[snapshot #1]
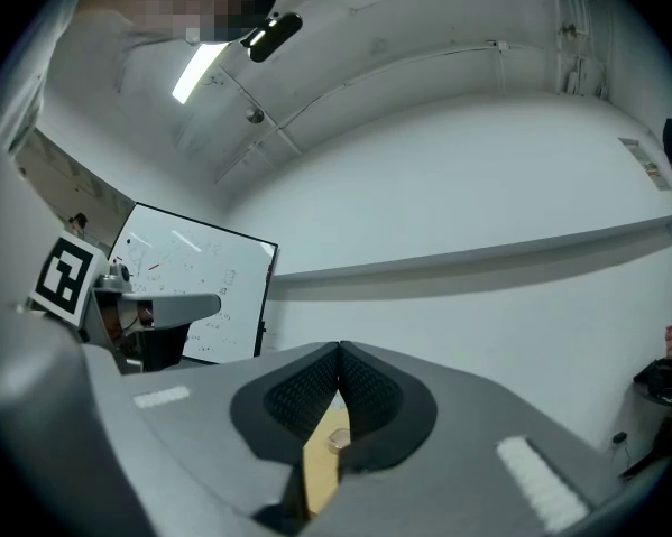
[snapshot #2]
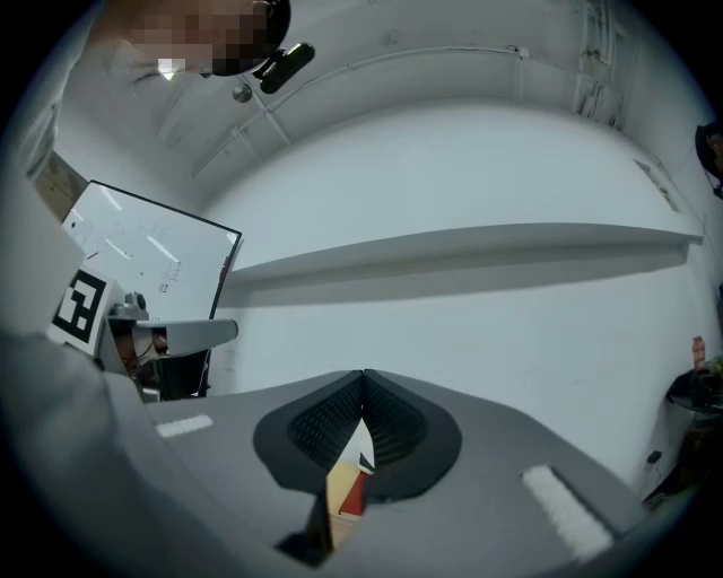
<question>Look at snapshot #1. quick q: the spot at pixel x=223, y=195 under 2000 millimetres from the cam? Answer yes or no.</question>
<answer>No.</answer>
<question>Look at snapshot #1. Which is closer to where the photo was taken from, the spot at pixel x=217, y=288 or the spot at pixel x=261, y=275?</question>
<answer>The spot at pixel x=217, y=288.</answer>
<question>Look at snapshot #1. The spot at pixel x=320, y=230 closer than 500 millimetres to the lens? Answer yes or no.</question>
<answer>No.</answer>
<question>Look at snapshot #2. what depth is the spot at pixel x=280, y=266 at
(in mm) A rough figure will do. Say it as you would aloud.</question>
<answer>Seven hundred thirty millimetres.</answer>
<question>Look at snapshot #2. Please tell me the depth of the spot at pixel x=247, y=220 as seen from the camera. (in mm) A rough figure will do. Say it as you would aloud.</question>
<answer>Nine hundred sixty-two millimetres.</answer>
